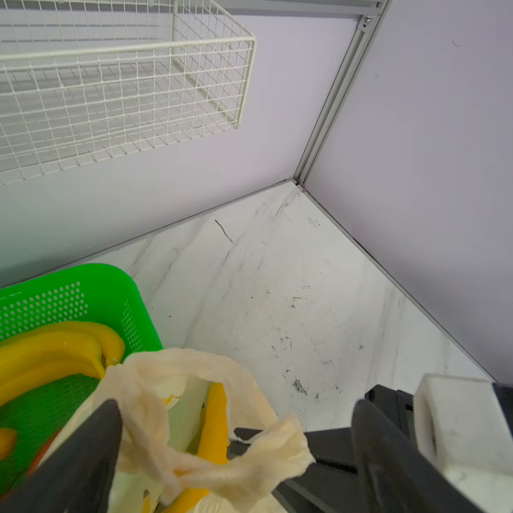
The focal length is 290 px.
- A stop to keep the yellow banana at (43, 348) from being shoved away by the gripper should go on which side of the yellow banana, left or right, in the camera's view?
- Left
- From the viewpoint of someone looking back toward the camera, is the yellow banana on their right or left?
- Right
